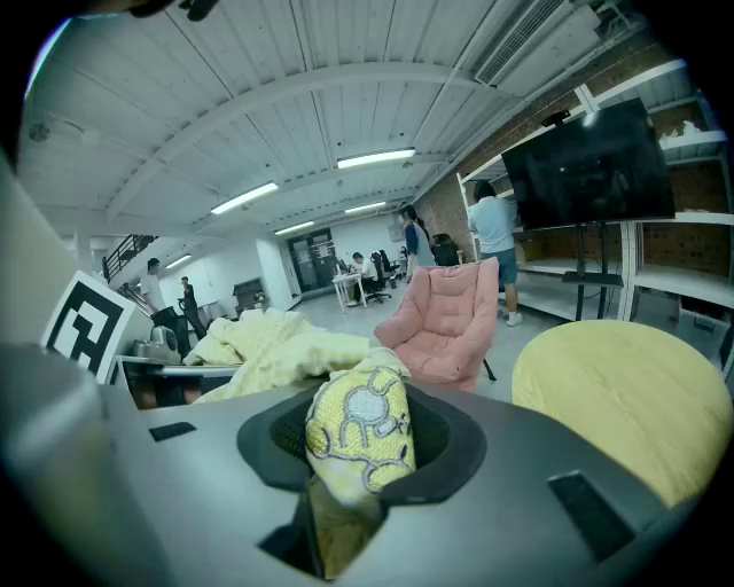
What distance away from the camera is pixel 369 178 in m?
3.69

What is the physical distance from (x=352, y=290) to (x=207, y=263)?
4409mm

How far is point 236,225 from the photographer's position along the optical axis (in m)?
3.93

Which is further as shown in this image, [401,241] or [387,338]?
[401,241]

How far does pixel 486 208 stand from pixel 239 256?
5.34m

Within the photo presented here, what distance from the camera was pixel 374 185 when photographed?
163.94 inches

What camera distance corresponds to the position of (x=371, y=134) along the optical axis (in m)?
2.10

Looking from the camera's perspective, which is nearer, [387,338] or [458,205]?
[387,338]

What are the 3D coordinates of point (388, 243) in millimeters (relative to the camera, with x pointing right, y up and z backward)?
(751, 1476, -5657)

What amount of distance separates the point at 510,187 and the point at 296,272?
5.98m

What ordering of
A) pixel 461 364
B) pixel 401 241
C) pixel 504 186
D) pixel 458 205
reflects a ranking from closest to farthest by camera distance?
pixel 461 364 → pixel 504 186 → pixel 458 205 → pixel 401 241

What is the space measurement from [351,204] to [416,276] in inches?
172.66

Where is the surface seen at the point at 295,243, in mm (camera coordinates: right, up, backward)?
(-2395, 1511, -5602)

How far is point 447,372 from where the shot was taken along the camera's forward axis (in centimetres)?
70.4

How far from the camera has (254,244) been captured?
4115mm

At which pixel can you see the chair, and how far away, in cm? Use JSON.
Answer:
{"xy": [443, 321], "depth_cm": 110.3}

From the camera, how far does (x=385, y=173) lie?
11.802ft

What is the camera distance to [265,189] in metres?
2.19
